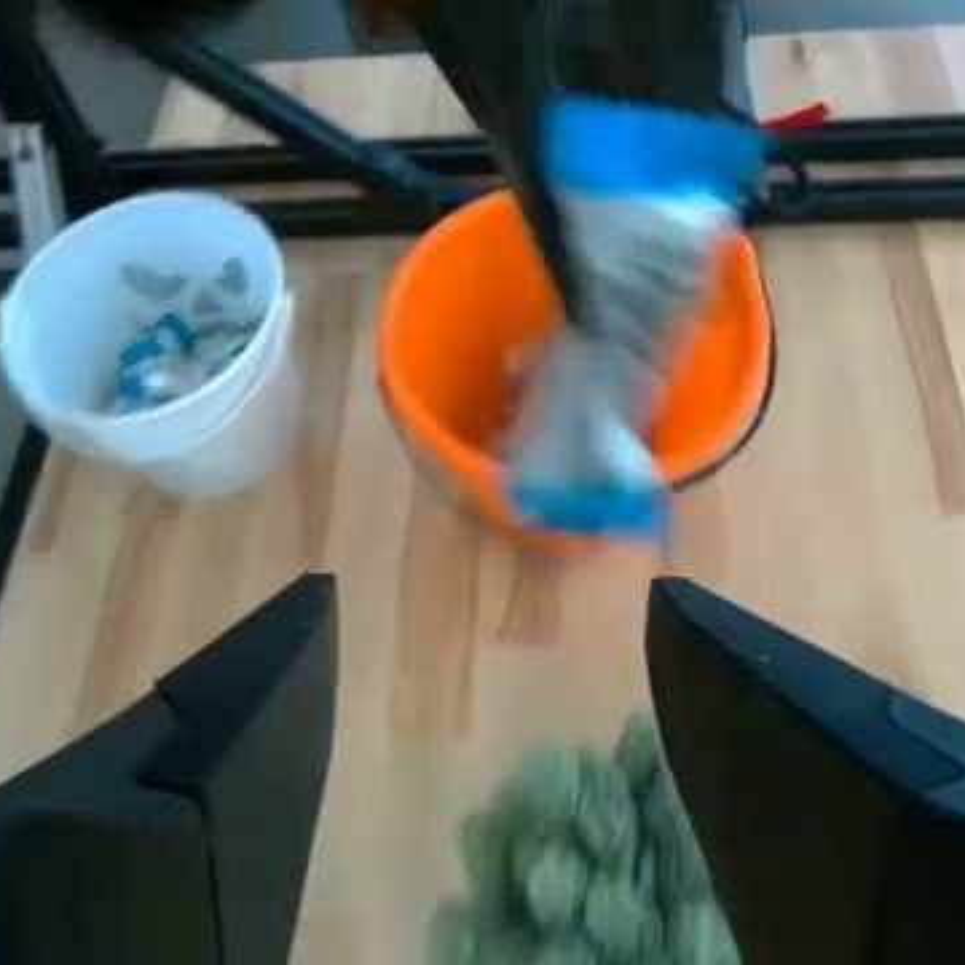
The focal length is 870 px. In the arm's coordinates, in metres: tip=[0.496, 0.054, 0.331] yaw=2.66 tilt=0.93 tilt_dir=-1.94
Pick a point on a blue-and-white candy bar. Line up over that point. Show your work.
Blue-and-white candy bar: at (607, 296)
Going straight down, the gripper lands at: (557, 867)
Error right in the image: about 0.018 m
Error up in the image: about 0.054 m
Image right, in the arm's axes = (cos(yaw), sin(yaw)) = (cos(2.66), sin(2.66)) = (-0.886, 0.463)
Image up, in the arm's axes = (-sin(yaw), cos(yaw)) = (-0.463, -0.886)
Move = error right * image right + error up * image up = 0.018 * (-0.886, 0.463) + 0.054 * (-0.463, -0.886) = (-0.041, -0.040) m
New position = tip + move = (0.496, 0.054) + (-0.041, -0.040) = (0.455, 0.014) m
Length of the move = sqrt((-0.041)^2 + (-0.040)^2) = 0.057 m
Lined up to begin with (within 0.02 m)? 0.057 >= 0.02, so no
